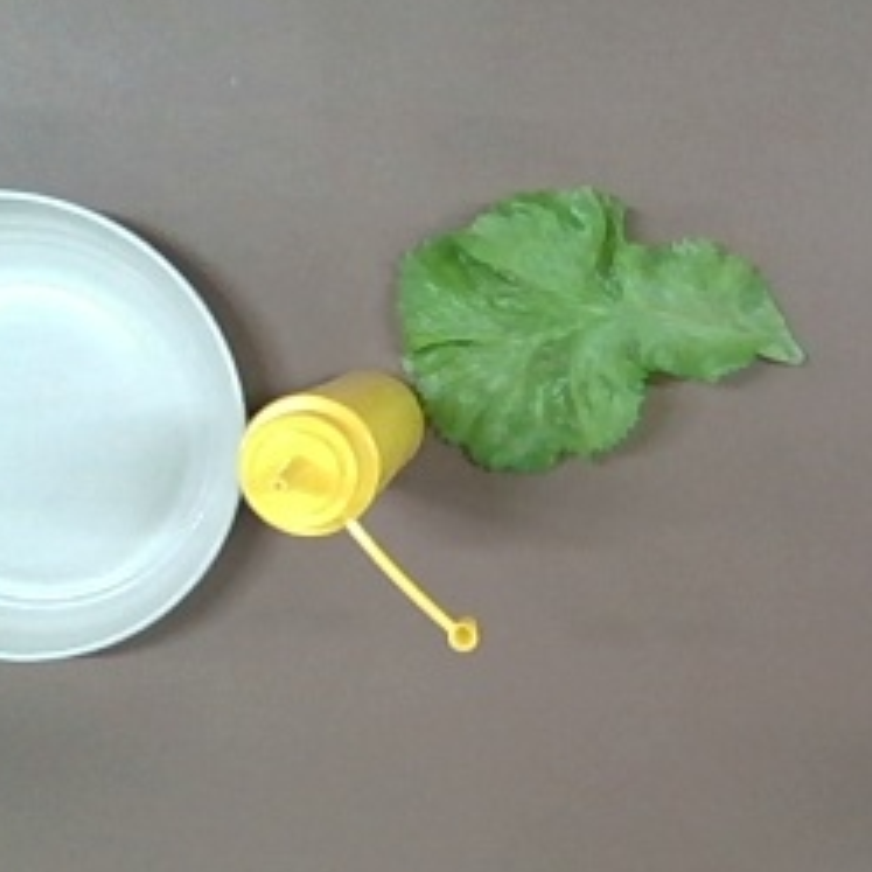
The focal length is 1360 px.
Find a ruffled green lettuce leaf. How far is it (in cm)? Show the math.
Location: (576, 330)
Edge pixels: (418, 391), (722, 247)
Apparent size = √((722 − 418)² + (391 − 247)²) = 336 px
Real size ≈ 14.4 cm
Distance = focal length × real size ÷ apparent size = 1360 × 14.4 ÷ 336 = 58.3 cm
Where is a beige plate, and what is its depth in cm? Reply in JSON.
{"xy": [8, 425], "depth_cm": 58.5}
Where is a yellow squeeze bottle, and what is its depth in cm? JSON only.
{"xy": [330, 453], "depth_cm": 44.4}
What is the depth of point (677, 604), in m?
0.610
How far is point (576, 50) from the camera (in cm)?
56.9
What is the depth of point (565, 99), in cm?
57.2
